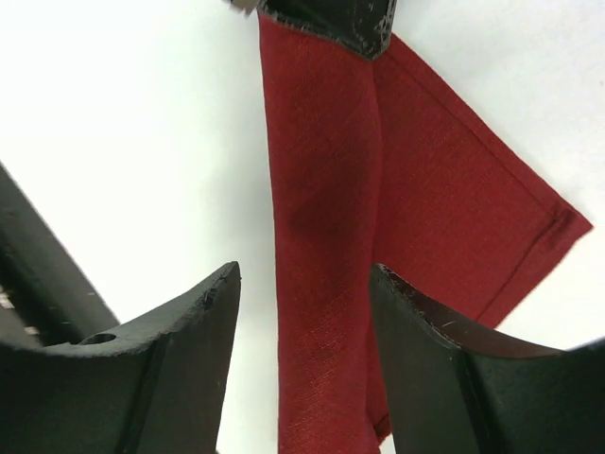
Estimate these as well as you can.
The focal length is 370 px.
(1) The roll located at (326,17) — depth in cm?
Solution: 15.7 centimeters
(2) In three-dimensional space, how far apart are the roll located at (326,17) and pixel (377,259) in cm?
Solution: 12.6 centimeters
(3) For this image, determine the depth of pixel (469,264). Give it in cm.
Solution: 21.8 centimeters
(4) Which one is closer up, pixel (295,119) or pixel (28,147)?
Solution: pixel (295,119)
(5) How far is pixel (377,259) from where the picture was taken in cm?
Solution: 21.5 centimeters
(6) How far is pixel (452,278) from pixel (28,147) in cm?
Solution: 24.4 centimeters
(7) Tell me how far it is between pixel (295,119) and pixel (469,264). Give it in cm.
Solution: 13.3 centimeters
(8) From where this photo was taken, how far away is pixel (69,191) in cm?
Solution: 20.0 centimeters
